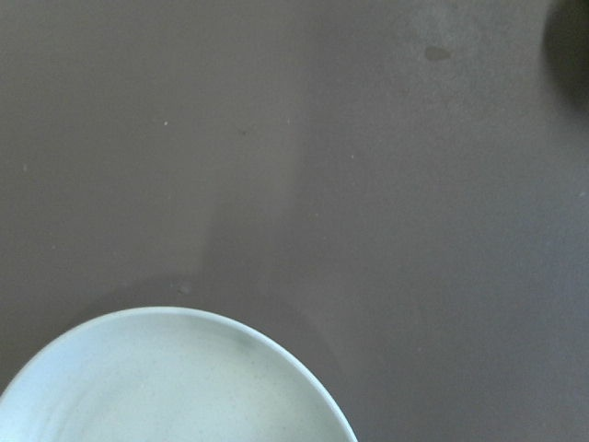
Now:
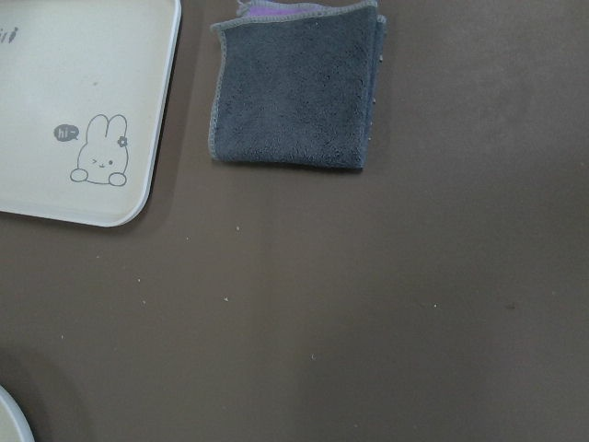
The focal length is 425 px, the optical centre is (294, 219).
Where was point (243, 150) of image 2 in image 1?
out of view
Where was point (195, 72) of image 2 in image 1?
out of view
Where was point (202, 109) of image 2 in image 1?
out of view
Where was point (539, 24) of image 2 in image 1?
out of view
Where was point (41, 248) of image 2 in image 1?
out of view
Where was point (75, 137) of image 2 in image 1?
out of view
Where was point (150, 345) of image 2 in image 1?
out of view
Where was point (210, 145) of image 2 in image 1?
out of view
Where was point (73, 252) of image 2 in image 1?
out of view
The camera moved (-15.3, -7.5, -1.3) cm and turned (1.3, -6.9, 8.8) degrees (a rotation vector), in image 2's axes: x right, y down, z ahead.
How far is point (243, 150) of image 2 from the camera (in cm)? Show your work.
Match in image 1: out of view, so can't triangulate
Estimated depth ≈ 32.8 cm
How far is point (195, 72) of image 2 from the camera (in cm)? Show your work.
Match in image 1: out of view, so can't triangulate
Estimated depth ≈ 36.3 cm
